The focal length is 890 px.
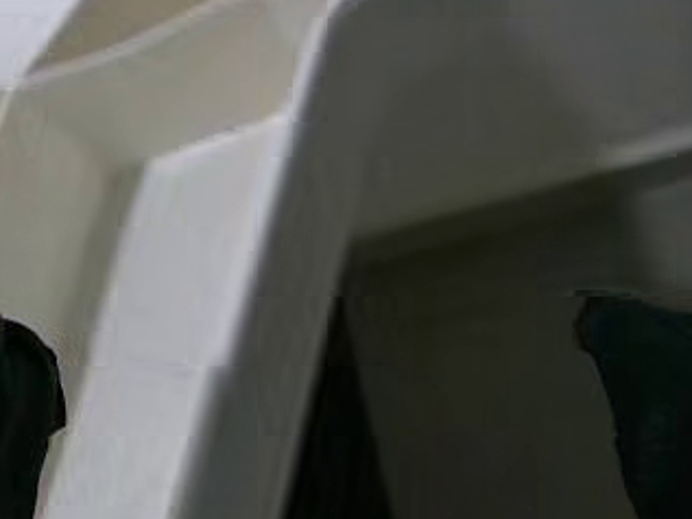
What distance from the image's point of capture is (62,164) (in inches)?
6.47

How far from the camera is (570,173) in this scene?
0.950m

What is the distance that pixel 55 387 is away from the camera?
103 millimetres

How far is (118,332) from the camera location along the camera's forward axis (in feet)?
0.516

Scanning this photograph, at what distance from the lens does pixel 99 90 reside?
159 mm

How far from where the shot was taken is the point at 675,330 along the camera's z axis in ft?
0.301

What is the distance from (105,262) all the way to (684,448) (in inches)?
4.33

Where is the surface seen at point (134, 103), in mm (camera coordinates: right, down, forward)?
(-39, -29, 160)

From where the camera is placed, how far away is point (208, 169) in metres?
0.164

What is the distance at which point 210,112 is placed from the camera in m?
0.161

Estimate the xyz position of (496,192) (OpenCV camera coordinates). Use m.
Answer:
(0.148, -0.066, 0.901)

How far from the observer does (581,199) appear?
87.6cm

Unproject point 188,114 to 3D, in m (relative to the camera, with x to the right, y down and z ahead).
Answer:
(-0.029, -0.027, 0.161)
